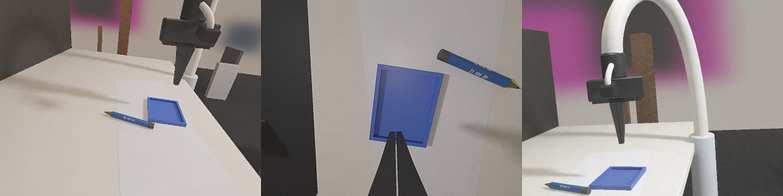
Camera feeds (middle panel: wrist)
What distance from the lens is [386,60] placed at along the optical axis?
217 millimetres

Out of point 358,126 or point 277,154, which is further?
point 277,154

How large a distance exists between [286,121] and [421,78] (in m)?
1.50

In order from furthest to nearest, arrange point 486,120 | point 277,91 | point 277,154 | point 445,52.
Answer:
point 277,154, point 277,91, point 486,120, point 445,52

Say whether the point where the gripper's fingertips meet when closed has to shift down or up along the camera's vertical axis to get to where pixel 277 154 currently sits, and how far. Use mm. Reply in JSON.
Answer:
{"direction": "down", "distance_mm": 536}

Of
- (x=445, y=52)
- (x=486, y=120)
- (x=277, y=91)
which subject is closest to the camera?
(x=445, y=52)

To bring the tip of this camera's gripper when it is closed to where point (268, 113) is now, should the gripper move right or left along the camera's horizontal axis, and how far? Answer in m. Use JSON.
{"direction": "left", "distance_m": 1.155}

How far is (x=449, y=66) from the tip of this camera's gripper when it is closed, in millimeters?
145

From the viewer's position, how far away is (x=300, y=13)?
102.8cm

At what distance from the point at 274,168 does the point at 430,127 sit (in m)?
1.89

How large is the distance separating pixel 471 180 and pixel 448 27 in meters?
0.29

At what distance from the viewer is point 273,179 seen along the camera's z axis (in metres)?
1.45

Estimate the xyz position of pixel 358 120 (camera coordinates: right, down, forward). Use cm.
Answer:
(-6.1, 4.1, 24.6)

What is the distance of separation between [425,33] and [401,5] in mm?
52

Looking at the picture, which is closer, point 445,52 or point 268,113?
point 445,52

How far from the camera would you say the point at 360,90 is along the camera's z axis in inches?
9.12

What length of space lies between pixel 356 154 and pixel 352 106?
0.10 metres

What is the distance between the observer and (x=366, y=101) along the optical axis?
0.24 metres

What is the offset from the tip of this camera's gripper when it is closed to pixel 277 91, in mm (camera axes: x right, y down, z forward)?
(-1026, -98, 1047)

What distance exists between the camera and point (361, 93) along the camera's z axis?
0.23 metres

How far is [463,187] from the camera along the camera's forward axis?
27.8 cm

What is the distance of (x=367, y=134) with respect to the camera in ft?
0.83

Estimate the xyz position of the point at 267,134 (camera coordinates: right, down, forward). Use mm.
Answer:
(-1211, 353, 1309)

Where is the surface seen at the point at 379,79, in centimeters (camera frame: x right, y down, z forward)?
(-2.0, -2.9, 21.5)

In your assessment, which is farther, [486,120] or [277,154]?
[277,154]

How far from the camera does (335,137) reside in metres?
0.26

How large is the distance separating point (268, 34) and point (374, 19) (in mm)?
1356
